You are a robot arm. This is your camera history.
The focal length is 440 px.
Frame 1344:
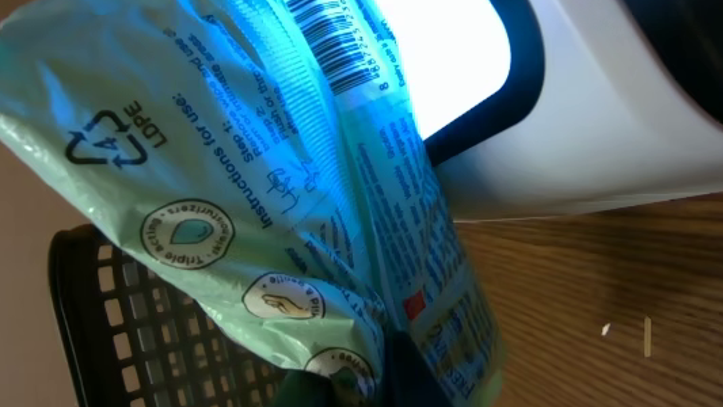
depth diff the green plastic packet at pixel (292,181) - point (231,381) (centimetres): -44
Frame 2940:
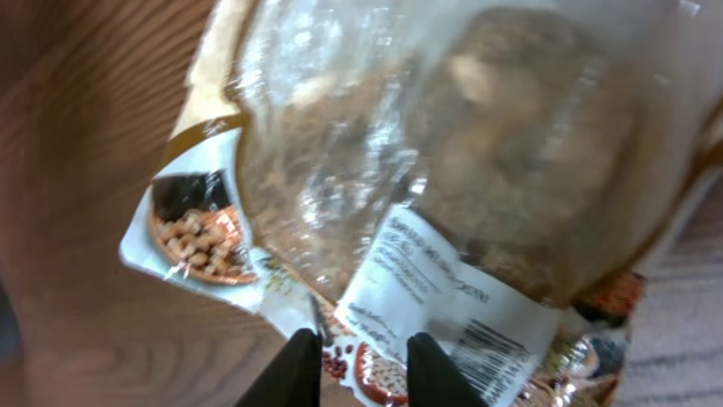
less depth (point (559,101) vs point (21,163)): point (559,101)
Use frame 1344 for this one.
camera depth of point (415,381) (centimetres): 7
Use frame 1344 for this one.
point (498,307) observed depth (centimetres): 20
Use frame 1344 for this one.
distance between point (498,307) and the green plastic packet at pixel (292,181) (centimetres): 15
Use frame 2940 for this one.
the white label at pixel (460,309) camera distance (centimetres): 10
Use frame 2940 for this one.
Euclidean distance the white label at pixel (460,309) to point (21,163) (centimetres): 28
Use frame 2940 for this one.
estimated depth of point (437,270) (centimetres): 10
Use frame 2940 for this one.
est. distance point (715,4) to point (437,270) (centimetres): 8
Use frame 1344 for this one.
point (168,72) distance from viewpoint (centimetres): 7
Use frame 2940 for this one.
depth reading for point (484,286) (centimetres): 10
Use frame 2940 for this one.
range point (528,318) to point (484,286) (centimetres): 1
